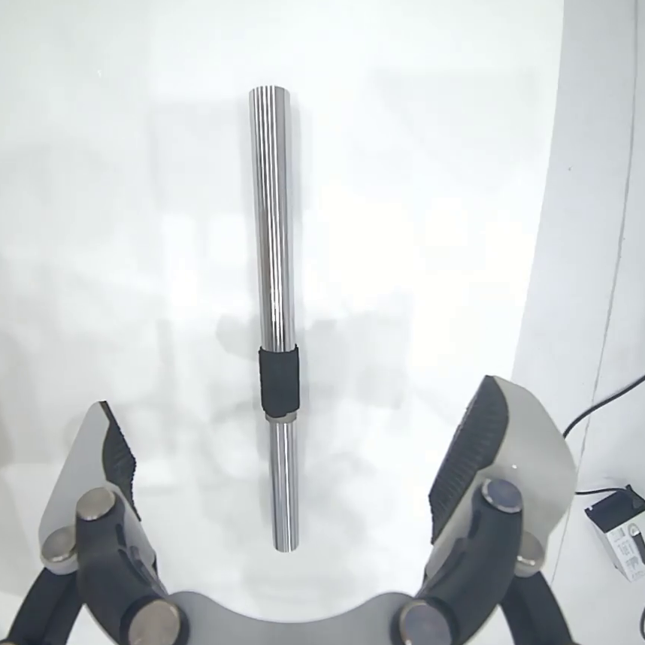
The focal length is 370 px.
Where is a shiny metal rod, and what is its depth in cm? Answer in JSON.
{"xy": [277, 270], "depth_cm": 16.6}
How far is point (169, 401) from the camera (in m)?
0.200
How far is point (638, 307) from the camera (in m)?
0.763
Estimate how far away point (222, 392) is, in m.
0.198
